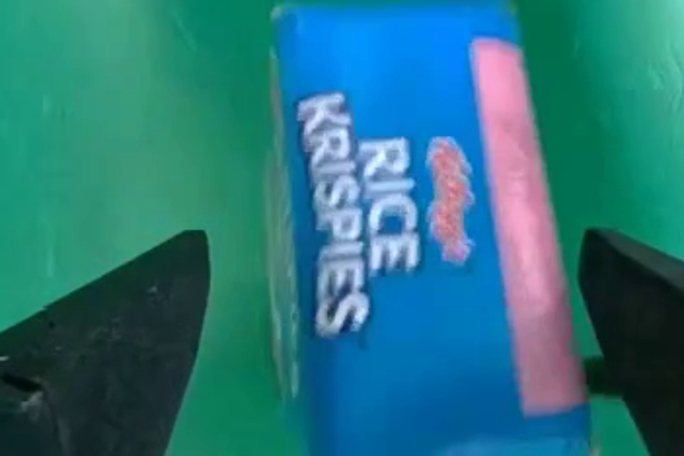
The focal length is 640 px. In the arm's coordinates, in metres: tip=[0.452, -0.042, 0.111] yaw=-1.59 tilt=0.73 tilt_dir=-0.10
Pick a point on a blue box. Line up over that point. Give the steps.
Blue box: at (414, 221)
Where the gripper would land: (409, 267)
Error right in the picture ≈ -0.003 m
Error up in the picture ≈ 0.003 m
Picture right, in the arm's axes = (cos(yaw), sin(yaw)) = (cos(-1.59), sin(-1.59)) = (-0.019, -1.000)
Picture up, in the arm's axes = (-sin(yaw), cos(yaw)) = (1.000, -0.019)
Move = error right × picture right + error up × picture up = -0.003 × (-0.019, -1.000) + 0.003 × (1.000, -0.019) = (0.003, 0.003) m
Target = tip + move = (0.452, -0.042) + (0.003, 0.003) = (0.455, -0.039) m
Distance to move = √(0.003² + 0.003²) = 0.004 m
Lined up to begin with (within 0.02 m)? 0.004 < 0.02, so yes
